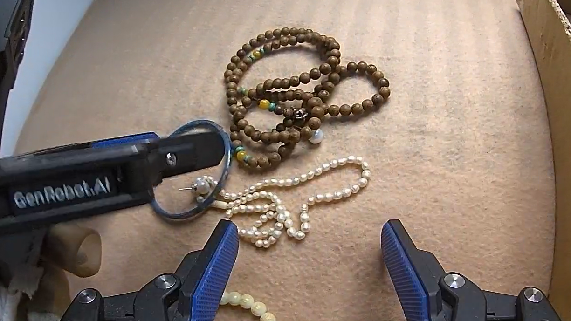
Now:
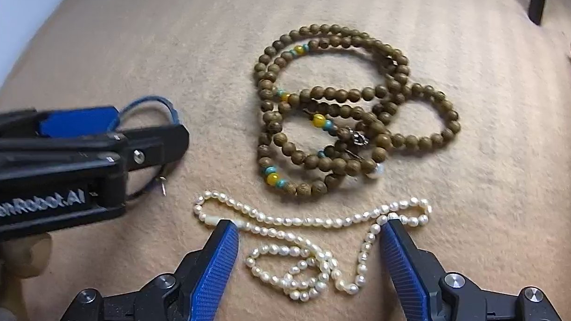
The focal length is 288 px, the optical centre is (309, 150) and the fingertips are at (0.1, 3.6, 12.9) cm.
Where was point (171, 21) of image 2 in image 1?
[163, 47]
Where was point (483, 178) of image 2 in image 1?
[415, 130]
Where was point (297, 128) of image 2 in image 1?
[258, 115]
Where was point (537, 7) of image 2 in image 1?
out of view
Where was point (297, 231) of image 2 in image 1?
[259, 193]
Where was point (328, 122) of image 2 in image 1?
[271, 104]
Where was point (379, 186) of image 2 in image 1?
[321, 148]
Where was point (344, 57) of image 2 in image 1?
[293, 52]
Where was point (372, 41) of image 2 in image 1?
[312, 35]
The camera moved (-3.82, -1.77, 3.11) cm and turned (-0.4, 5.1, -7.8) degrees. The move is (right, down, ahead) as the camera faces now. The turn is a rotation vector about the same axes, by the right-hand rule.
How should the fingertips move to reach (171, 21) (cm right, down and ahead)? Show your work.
In image 1: (163, 47)
Lens distortion: too large to triangulate
Depth: about 20.0 cm
Right of the camera: about -11.4 cm
Down from the camera: about -10.6 cm
Offset = (right, down, depth) - fingertips = (-11.4, -10.6, 20.0) - (0.1, 3.6, 12.9) = (-11.5, -14.2, 7.1) cm
Between the fingers? no
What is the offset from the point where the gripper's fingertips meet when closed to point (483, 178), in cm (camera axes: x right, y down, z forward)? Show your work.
In image 1: (415, 130)
Lens distortion: too large to triangulate
Depth: about 11.8 cm
Right of the camera: about 8.2 cm
Down from the camera: about 1.3 cm
Offset = (right, down, depth) - fingertips = (8.2, 1.3, 11.8) - (0.1, 3.6, 12.9) = (8.1, -2.3, -1.1) cm
Between the fingers? no
